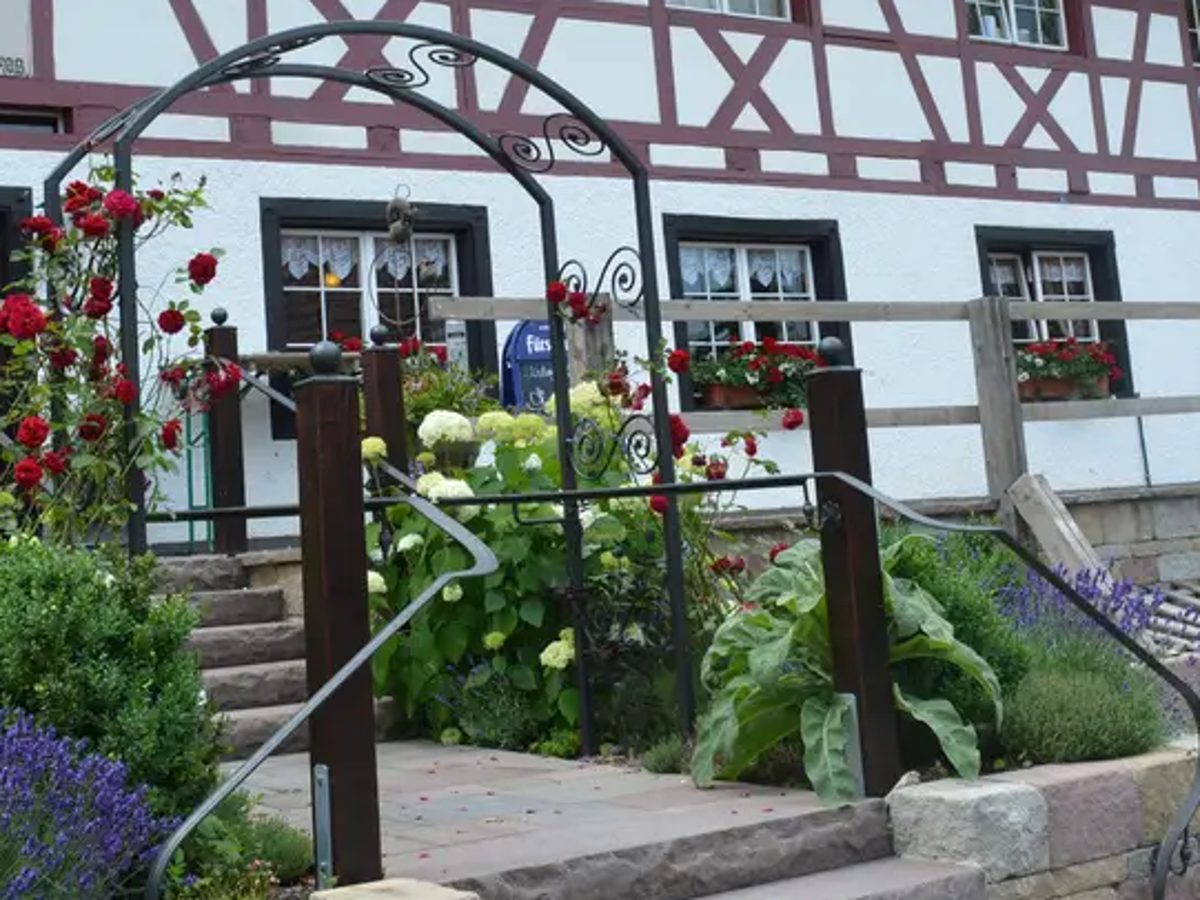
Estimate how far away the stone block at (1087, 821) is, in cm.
594.1
